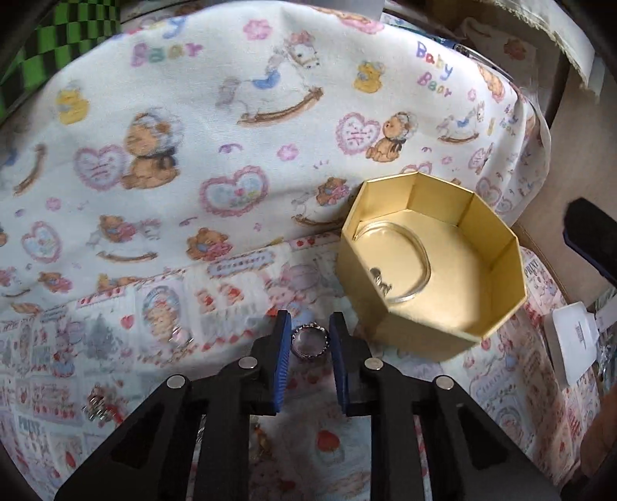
Prompt: Check whether the distance from the camera to the surface at (248, 199) exceeds 7.1 centimetres.
Response: Yes.

Prompt: Find the distance between the surface at (443, 235) and the camera. Answer in cm.
Response: 16.7 centimetres.

Prompt: How far off is the surface at (443, 235) from the surface at (154, 116) (cm)?
Response: 20.1 centimetres.

Prompt: how far is it the surface at (307, 443) to the surface at (248, 199)
Answer in cm.
Response: 12.9 centimetres.

Prompt: Report the depth difference of the surface at (307, 443) with respect to the surface at (202, 413). Answer in cm.
Response: 2.8 centimetres.

Prompt: The surface at (459, 346) further away than the surface at (491, 280)?
Response: No.

